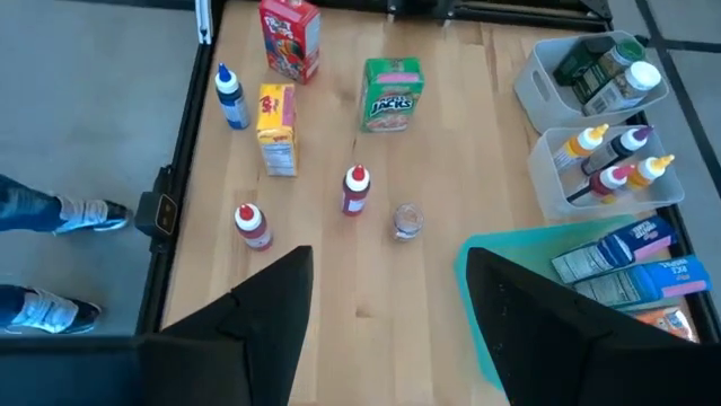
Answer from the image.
Question: So how far away from us is point (429,208) in this picture?
Answer: That's 538 mm.

Question: does point (455,367) sit further than 600 mm away from the lens
Return a boolean.
Answer: False

Question: What distance separates point (414,219) from the camera?
Answer: I'd say 469 mm.

Question: Which one's further back, point (554,158) or point (350,356)?
Answer: The farther one is point (554,158).

Question: i need the depth for point (247,38)
Answer: I'd say 622 mm.

